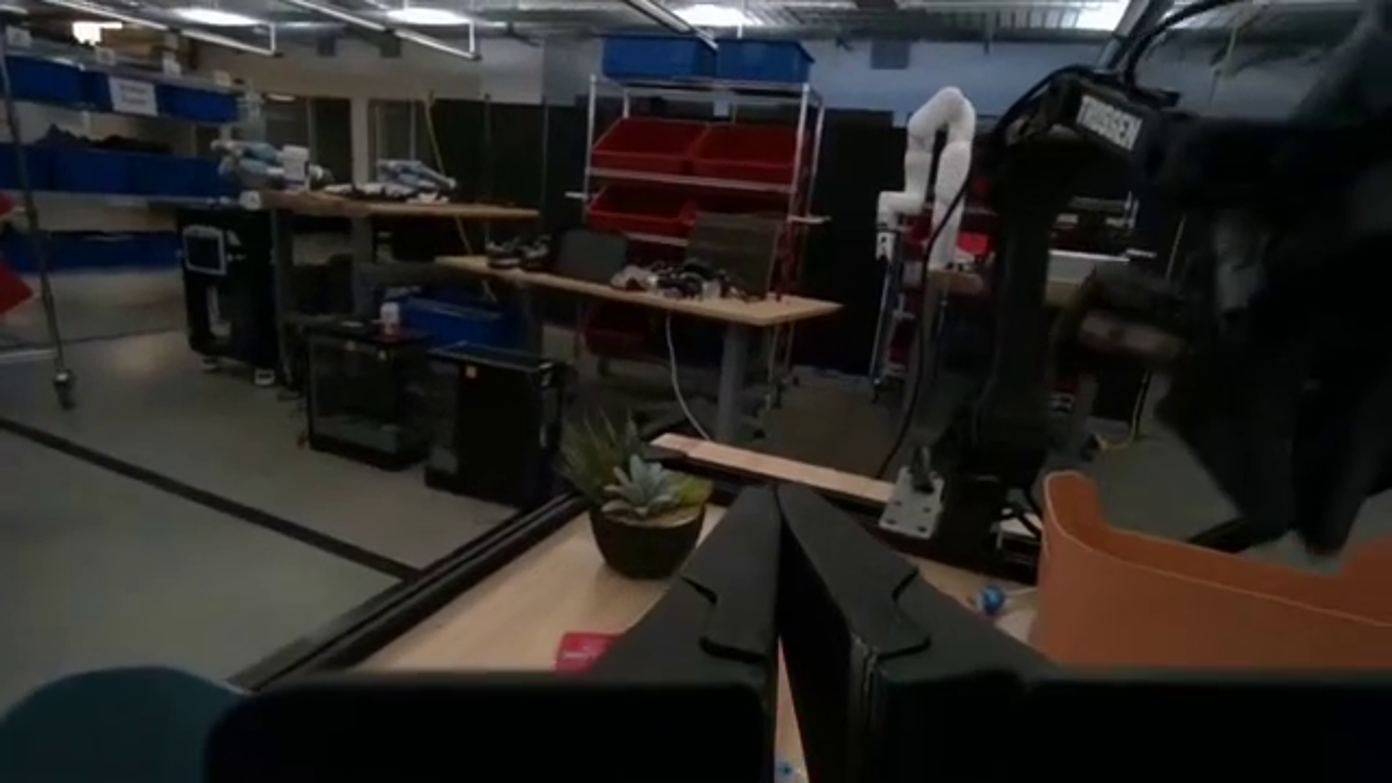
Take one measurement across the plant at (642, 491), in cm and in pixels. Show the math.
True size: about 6.7 cm
Endpoints: (615, 481), (688, 509)
Size in pixels = sqrt((688 - 615)^2 + (509 - 481)^2) = 78 px
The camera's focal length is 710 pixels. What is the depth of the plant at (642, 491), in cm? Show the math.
Depth = focal length * true size / size in pixels = 710 * 6.7 / 78 = 61.0 cm
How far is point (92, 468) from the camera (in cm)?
255.5
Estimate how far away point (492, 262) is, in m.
3.339
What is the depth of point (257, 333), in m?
3.602
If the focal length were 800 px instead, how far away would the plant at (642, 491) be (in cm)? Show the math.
Depth = focal length * true size / size in pixels = 800 * 6.7 / 78 = 68.7 cm
